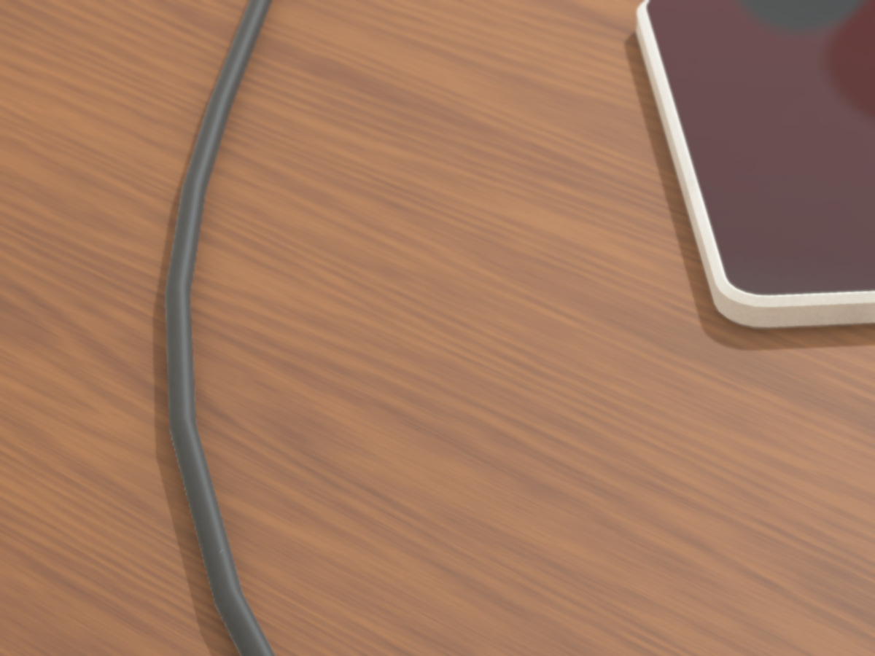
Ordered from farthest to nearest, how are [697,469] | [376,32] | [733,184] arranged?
1. [376,32]
2. [733,184]
3. [697,469]

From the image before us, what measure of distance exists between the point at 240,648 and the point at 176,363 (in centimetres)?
8.8

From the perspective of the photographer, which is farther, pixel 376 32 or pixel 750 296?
pixel 376 32

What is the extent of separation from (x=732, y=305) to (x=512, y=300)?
0.154 ft

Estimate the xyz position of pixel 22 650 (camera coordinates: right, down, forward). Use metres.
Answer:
(-0.073, 0.057, 0.466)

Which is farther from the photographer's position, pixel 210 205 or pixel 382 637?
pixel 210 205

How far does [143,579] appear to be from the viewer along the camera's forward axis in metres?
0.483

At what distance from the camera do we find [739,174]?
58.7cm

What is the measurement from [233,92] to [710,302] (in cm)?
13.8

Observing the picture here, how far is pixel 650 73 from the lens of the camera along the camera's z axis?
638 millimetres

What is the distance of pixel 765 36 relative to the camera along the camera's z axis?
643 mm

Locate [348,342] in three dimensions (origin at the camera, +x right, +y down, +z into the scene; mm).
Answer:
(-19, 3, 547)

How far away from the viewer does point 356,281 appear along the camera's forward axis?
567mm

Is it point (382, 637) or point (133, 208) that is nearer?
point (382, 637)

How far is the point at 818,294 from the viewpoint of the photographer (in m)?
0.547

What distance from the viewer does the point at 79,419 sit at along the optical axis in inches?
20.66

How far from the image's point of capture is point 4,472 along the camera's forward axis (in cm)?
51.0

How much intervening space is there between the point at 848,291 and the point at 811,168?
51 mm

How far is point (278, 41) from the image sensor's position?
659 millimetres

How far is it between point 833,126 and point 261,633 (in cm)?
21.3

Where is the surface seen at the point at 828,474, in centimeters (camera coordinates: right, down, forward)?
(7.5, 2.8, 50.8)

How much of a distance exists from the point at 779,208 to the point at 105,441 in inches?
6.24

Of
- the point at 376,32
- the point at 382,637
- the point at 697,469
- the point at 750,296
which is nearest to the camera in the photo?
the point at 382,637
